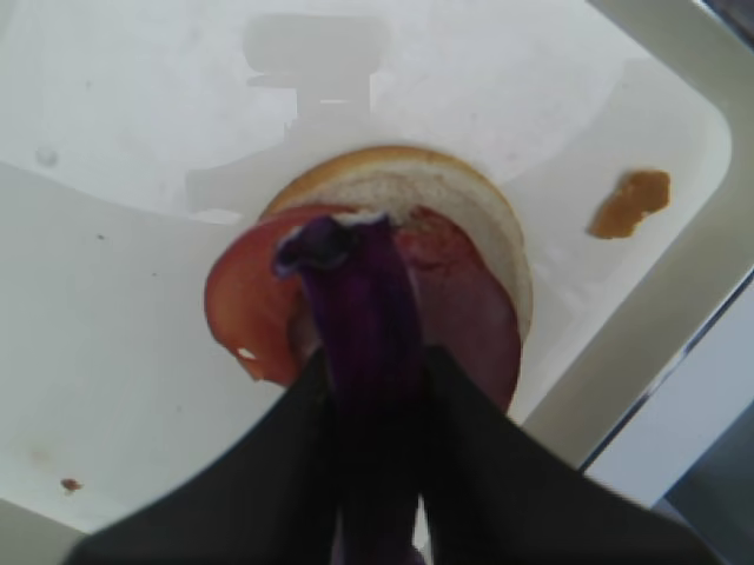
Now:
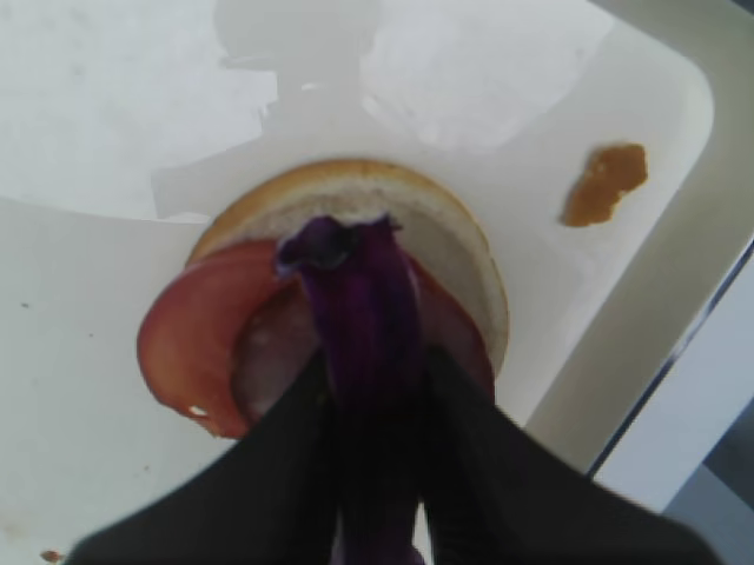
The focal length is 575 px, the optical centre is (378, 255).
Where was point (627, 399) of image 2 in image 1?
[626, 400]
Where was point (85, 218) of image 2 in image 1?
[174, 166]
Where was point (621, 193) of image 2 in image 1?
[644, 214]
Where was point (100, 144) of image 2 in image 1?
[201, 102]
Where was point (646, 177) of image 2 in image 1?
[667, 202]
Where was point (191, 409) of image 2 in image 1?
[241, 350]
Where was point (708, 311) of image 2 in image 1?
[709, 326]
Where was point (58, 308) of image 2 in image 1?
[131, 245]
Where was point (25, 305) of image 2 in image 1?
[102, 238]
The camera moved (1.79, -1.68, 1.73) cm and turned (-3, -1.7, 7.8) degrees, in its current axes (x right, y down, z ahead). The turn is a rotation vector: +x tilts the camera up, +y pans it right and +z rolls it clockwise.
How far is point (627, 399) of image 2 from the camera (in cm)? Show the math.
Same point in image 1: (626, 400)
Lens distortion: small
Without the rotation = (626, 400) rotated by (3, 1.7, -7.8) degrees = (659, 334)
Disparity in y = 334 - 399 = -65 px
Pixels from centre = 334 - 255 = 79 px
Depth = (focal length * move down - pixels from centre * move ahead) / disparity = (575 * (-1.68) - 79 * 1.73) / (-65) = (-966 - 136.67) / (-65) = -1102.67 / (-65) = 17.0 cm
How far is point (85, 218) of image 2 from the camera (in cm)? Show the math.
Same point in image 1: (174, 166)
Lens distortion: small
Without the rotation = (174, 166) rotated by (3, 1.7, -7.8) degrees = (179, 164)
Disparity in x = 179 - 85 = 94 px
Pixels from centre = 179 - 378 = -199 px
Depth = (focal length * move right - pixels from centre * move ahead) / disparity = (575 * 1.79 - (-199) * 1.73) / 94 = (1029.25 - (-344.27)) / 94 = 1373.52 / 94 = 14.6 cm
